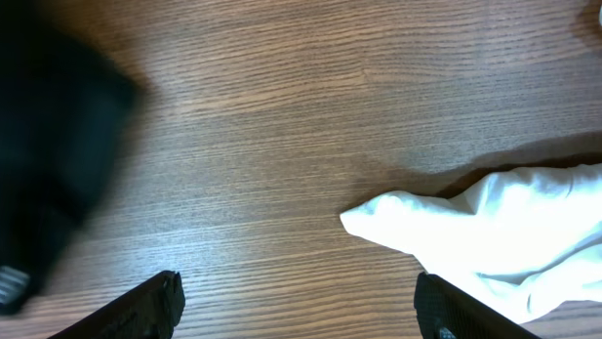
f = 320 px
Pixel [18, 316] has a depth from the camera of 278 mm.
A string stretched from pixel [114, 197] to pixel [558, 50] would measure 321 mm.
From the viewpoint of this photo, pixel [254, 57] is 201 mm away.
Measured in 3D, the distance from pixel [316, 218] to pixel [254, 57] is 124 mm.
